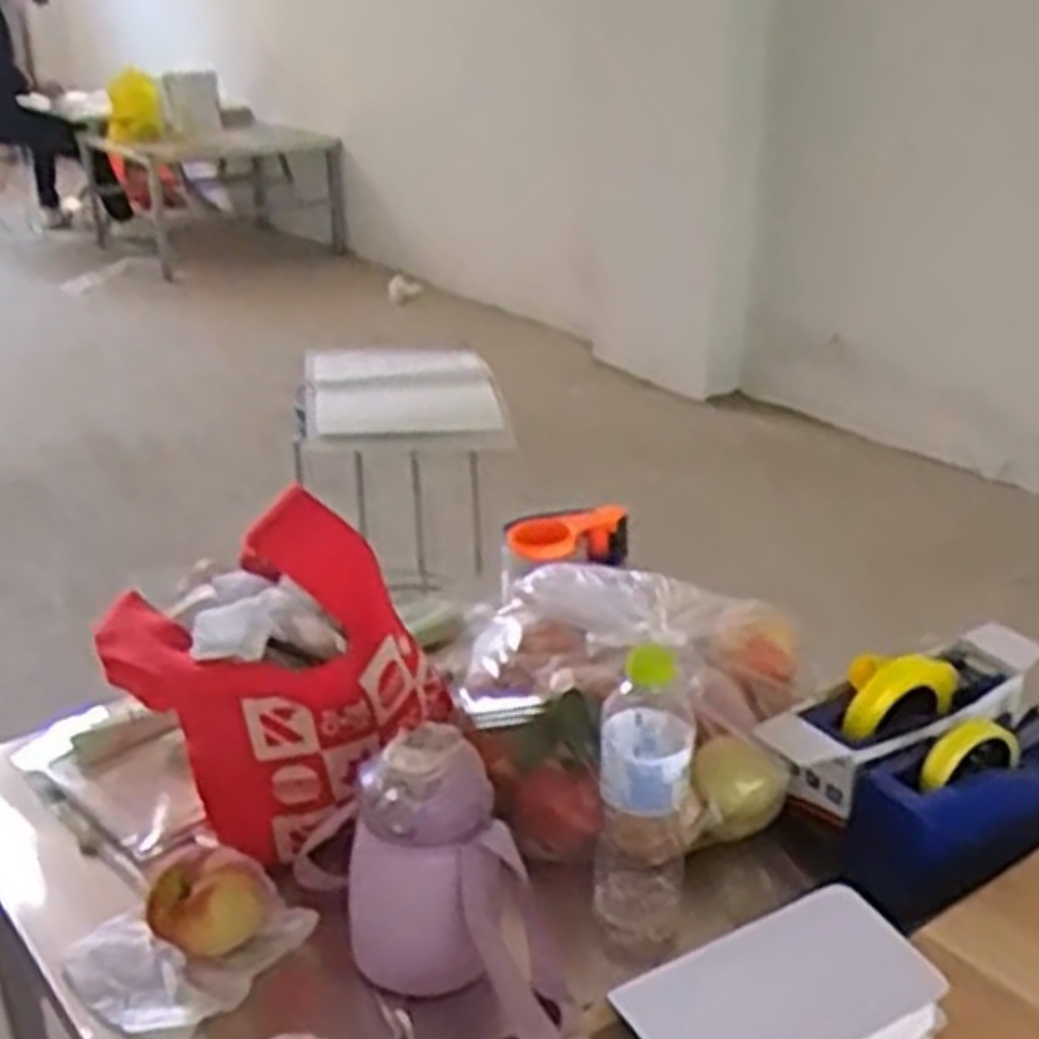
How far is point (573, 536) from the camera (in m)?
1.427
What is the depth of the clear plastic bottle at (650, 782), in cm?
89.7
